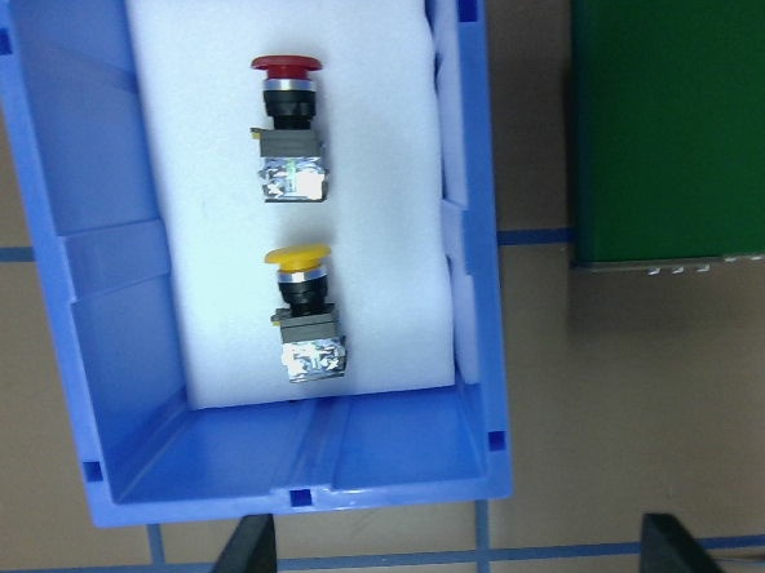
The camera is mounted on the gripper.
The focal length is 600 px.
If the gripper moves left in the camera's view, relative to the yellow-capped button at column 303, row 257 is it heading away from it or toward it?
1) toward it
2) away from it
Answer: 1) toward it
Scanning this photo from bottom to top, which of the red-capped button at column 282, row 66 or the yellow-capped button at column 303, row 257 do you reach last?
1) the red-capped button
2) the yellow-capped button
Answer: 1) the red-capped button
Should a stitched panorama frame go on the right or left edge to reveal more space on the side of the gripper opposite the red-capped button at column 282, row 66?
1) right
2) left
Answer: 1) right
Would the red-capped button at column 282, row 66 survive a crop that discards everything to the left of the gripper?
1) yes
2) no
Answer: 2) no
